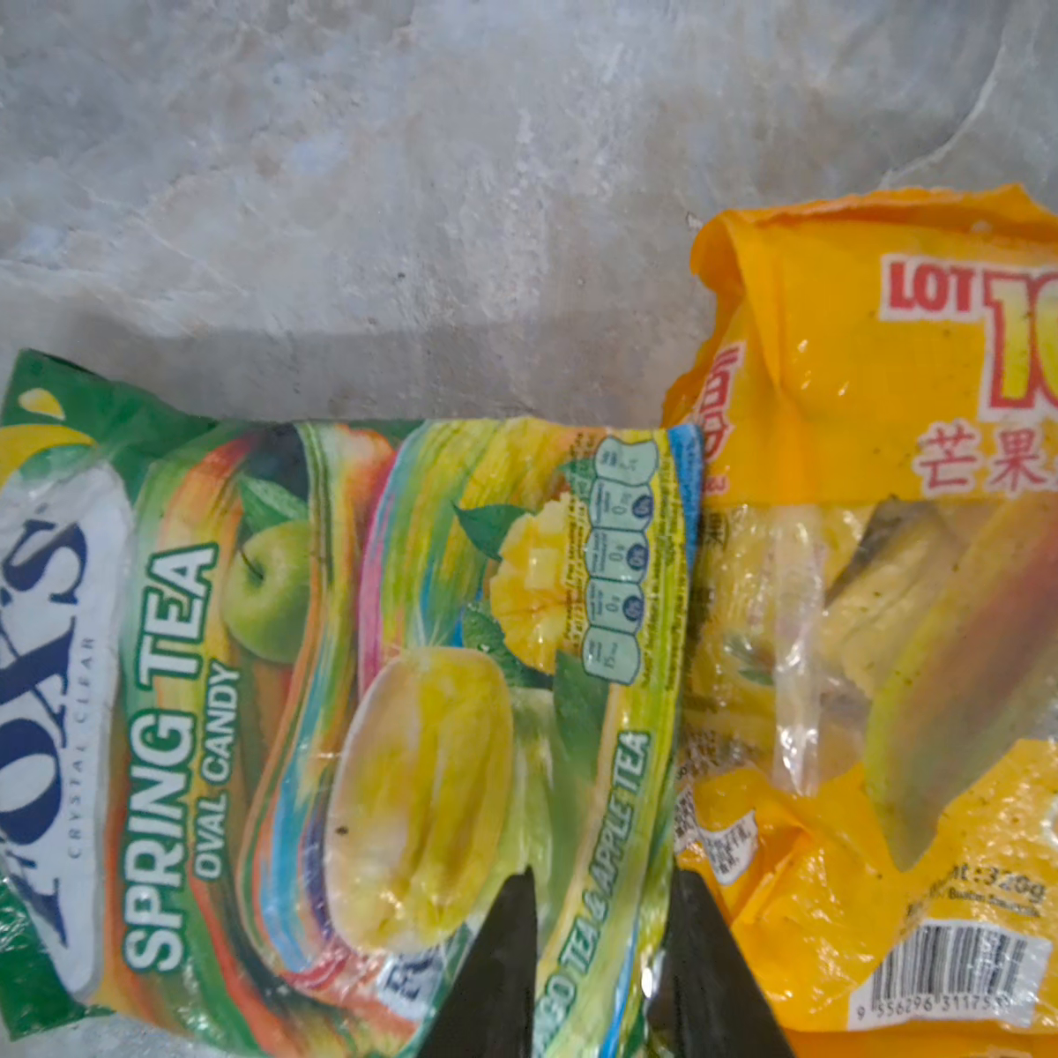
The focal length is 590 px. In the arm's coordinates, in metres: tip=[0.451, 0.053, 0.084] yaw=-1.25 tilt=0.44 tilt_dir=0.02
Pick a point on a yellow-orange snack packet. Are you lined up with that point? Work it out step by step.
Yellow-orange snack packet: pixel (998, 406)
Going straight down, the gripper lands at: (587, 882)
Offset right in the image ≈ 0.069 m
Offset up in the image ≈ 0.075 m
Image right, in the arm's axes = (cos(yaw), sin(yaw)) = (cos(-1.25), sin(-1.25)) = (0.315, -0.949)
Image up, in the arm's axes = (-sin(yaw), cos(yaw)) = (0.949, 0.315)
Move = offset right × image right + offset up × image up = 0.069 × (0.315, -0.949) + 0.075 × (0.949, 0.315) = (0.093, -0.042) m
New position = tip + move = (0.451, 0.053) + (0.093, -0.042) = (0.544, 0.011) m
Length of the move = √(0.093² + (-0.042)²) = 0.102 m
Lined up (within 0.02 m)? 0.102 ≥ 0.02, so no
